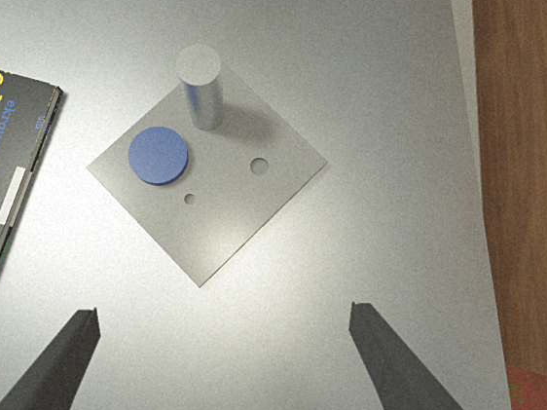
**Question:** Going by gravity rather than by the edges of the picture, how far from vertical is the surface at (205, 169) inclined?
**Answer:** About 90 degrees.

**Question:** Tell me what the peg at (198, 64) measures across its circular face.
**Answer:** About 1 inch.

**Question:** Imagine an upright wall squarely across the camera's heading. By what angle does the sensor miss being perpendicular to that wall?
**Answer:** About 12 degrees.

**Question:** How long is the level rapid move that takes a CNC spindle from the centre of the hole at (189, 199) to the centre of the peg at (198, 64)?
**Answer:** About 2 inches.

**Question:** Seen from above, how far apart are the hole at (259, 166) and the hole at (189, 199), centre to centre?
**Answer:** About 2 inches.

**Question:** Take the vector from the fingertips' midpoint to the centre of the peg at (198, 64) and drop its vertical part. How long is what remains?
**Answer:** About 5 inches.

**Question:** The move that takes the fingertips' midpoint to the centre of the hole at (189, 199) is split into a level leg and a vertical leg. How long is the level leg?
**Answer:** About 3 inches.

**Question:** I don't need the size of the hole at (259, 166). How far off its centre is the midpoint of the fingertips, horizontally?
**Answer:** About 3 inches.

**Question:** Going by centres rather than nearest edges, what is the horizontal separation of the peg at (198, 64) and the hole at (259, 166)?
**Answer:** About 2 inches.

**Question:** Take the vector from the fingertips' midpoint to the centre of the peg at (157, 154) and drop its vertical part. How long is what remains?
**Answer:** About 4 inches.

